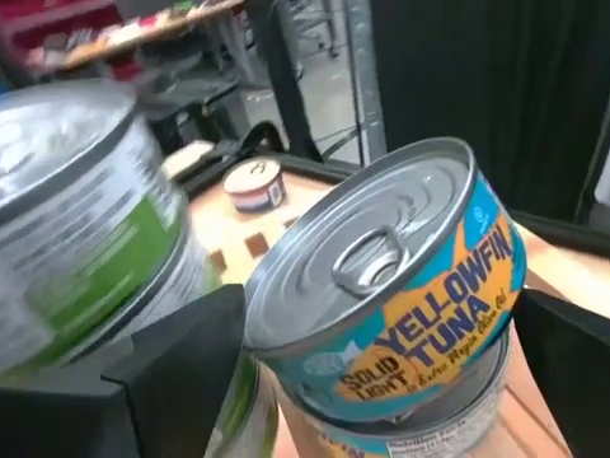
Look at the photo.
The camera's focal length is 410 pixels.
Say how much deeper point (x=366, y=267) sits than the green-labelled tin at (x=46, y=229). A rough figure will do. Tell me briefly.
It's 4 centimeters farther away.
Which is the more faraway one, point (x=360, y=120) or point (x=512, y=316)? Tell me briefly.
It would be point (x=360, y=120).
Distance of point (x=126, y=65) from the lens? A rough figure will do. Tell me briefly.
Roughly 315 centimeters from the viewpoint.
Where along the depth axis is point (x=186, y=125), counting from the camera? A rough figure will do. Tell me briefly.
Somewhere near 211 centimeters.
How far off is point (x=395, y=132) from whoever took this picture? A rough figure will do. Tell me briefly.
Around 149 centimeters.
